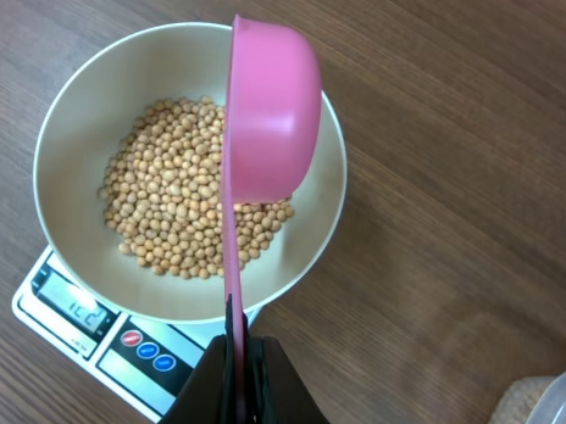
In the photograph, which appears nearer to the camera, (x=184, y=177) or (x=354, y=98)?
(x=184, y=177)

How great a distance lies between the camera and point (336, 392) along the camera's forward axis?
29.0 centimetres

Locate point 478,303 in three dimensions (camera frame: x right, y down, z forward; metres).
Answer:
(0.146, 0.069, 0.312)

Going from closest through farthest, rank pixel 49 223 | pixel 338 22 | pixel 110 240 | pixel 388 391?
pixel 49 223, pixel 110 240, pixel 388 391, pixel 338 22

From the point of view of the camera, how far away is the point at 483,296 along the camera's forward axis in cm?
31.3

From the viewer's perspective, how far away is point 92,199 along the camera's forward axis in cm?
24.2

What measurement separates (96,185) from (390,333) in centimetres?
23.4

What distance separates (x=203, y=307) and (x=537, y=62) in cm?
34.5

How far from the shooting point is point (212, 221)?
0.816ft

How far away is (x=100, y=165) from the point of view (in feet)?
0.823

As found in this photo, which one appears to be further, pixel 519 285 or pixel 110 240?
pixel 519 285

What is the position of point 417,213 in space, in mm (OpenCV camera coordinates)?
(104, 1, 320)

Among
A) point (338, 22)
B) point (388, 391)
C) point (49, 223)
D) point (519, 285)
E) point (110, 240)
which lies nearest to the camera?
point (49, 223)

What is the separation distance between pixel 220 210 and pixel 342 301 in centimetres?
12.2

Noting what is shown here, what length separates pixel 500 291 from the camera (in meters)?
0.315

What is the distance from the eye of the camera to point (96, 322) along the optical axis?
26.7 cm

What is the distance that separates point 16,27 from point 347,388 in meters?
0.401

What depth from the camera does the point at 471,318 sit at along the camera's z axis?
0.309 m

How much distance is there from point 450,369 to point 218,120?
246 mm

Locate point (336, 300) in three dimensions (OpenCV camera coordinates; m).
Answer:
(0.039, 0.066, 0.302)

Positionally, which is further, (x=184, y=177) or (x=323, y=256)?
(x=323, y=256)

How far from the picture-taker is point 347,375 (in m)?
0.293

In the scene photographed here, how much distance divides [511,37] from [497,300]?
0.225 m
